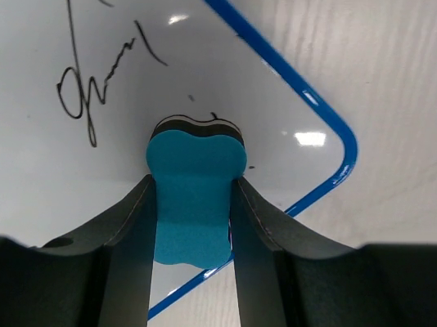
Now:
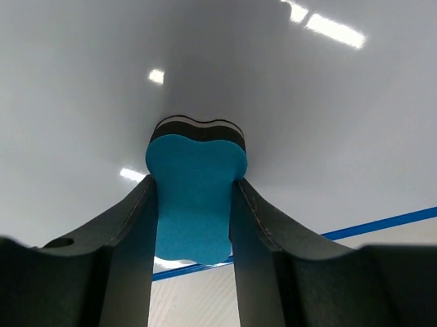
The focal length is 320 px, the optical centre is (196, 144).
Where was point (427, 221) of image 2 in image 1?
hidden
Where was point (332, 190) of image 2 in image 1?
hidden
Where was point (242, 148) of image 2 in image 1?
moved
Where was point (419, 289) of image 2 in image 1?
on the gripper
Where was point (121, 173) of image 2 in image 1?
hidden
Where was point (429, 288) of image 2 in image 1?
on the gripper
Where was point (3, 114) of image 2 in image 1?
out of view
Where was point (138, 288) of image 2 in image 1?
on the gripper
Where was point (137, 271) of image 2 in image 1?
on the gripper
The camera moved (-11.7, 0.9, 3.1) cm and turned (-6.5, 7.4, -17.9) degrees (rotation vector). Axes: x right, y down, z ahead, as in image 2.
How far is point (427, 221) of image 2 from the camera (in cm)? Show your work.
Same point in image 1: hidden, so can't triangulate
Depth by eye ≈ 15.2 cm
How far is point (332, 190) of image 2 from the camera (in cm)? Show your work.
Same point in image 1: hidden, so can't triangulate
Depth by eye ≈ 14.8 cm
